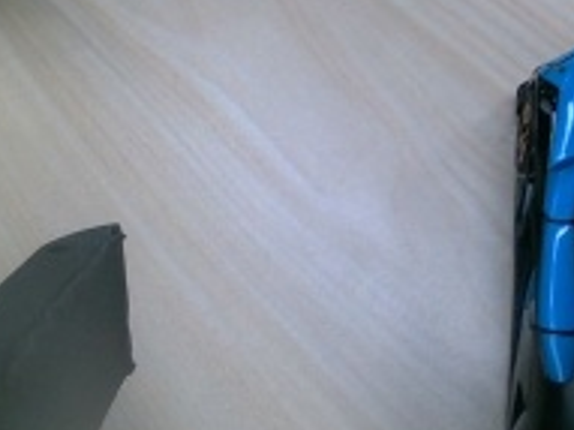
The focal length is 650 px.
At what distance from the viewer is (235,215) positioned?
179 mm

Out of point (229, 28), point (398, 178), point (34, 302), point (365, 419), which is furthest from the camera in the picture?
point (229, 28)

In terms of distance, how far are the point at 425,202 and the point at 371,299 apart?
3.1 centimetres

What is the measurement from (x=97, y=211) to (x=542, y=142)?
120 mm

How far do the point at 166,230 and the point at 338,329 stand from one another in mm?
55

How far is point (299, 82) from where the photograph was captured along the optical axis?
19.7 cm

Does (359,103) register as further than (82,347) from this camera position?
Yes

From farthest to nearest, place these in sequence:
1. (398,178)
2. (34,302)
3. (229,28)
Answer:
(229,28) → (398,178) → (34,302)

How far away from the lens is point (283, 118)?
0.191 metres

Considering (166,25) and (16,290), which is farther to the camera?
(166,25)

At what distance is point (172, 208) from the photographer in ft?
0.600

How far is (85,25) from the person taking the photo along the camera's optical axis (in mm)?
220

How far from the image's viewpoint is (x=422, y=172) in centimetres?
17.7

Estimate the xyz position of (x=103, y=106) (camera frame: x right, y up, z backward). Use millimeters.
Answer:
(-56, 33, -203)

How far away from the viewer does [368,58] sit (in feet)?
0.647

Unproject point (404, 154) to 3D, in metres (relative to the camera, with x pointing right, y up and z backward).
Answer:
(0.033, 0.017, -0.180)

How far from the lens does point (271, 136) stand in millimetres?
189

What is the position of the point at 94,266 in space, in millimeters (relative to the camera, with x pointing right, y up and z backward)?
(-24, -7, -84)

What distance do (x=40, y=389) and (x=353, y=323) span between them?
0.330 feet

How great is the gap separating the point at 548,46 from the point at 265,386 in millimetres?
127

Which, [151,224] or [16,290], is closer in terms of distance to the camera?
[16,290]

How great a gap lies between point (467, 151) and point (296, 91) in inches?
2.11

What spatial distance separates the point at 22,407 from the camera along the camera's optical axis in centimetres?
6.6
